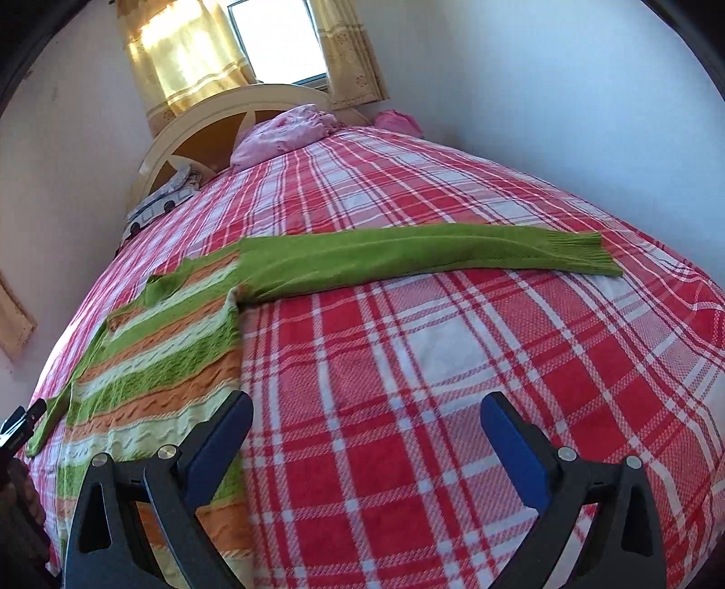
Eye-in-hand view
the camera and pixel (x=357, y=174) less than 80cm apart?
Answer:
yes
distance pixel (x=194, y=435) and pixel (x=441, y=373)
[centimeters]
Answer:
roughly 13.5cm
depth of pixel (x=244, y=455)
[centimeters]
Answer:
Somewhere near 15.2cm.
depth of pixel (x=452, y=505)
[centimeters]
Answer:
Roughly 11.0cm.
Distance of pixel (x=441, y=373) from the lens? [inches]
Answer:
Maybe 6.3in.
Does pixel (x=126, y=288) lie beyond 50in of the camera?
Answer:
no
